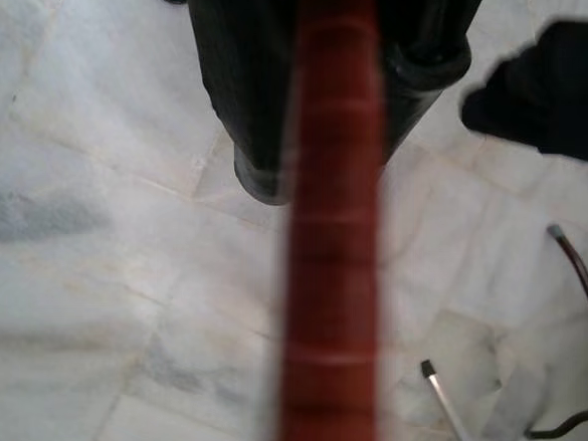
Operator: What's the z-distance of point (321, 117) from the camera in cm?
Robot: Around 6.5 centimeters.
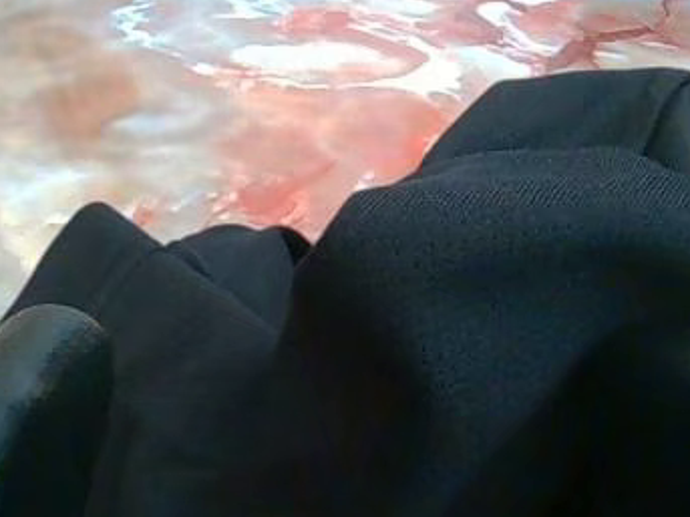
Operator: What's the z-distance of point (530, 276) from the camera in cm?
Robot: Around 8.1 centimeters.
